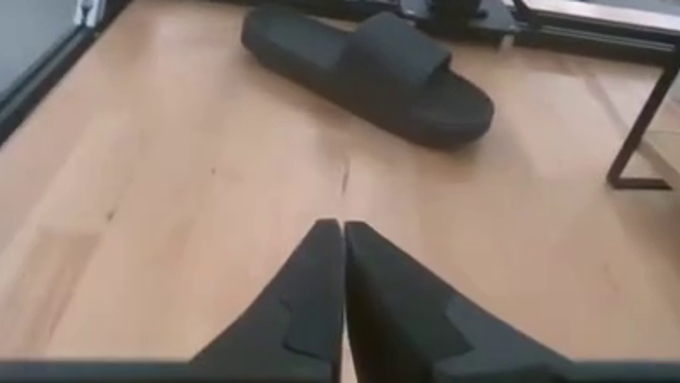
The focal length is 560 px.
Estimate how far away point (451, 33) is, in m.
0.610
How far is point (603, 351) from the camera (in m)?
0.291
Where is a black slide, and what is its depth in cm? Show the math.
Location: (376, 67)
Opposite edges: (347, 110), (396, 18)
Apparent span = sqrt((396 - 347)^2 + (110 - 18)^2) = 104 px
Actual span ≈ 8.7 cm
Distance from the camera = focal length * actual span / apparent span = 560 * 8.7 / 104 = 46.8 cm
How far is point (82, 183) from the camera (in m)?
0.351
